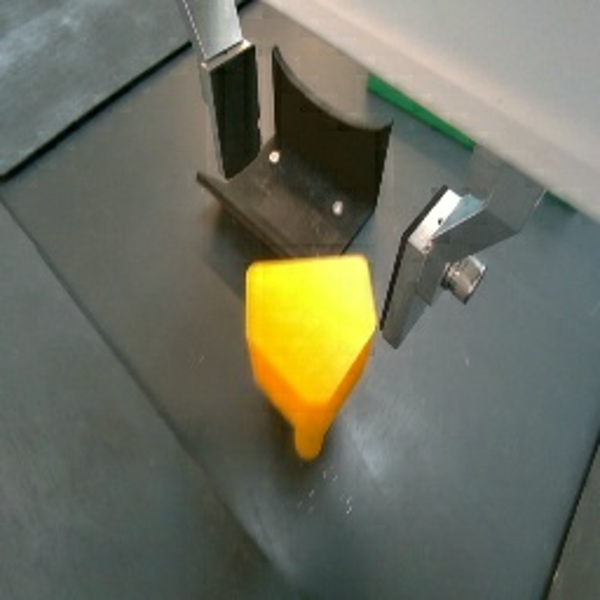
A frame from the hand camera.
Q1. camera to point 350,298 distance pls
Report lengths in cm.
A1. 18 cm.

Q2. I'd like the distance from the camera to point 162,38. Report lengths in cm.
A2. 43 cm.

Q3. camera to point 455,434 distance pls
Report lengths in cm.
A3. 26 cm.

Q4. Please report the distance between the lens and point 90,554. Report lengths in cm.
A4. 17 cm.

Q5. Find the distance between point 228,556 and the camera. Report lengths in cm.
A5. 20 cm.

